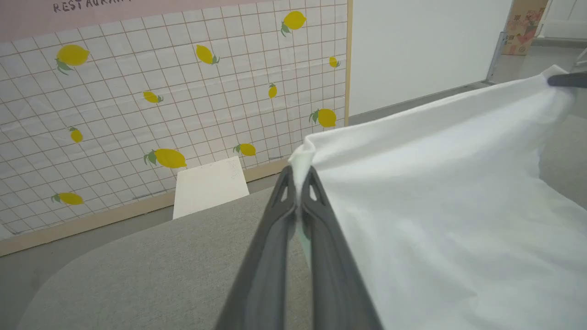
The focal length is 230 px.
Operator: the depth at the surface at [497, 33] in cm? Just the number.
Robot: 123.5
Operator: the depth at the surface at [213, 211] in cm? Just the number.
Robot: 35.7
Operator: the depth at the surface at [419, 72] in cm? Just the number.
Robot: 116.9
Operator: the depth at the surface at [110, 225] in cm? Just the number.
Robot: 81.3
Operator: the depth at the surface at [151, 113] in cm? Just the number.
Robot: 66.9
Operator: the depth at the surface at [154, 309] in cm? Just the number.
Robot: 23.2
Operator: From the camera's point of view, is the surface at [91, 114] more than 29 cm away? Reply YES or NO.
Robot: YES
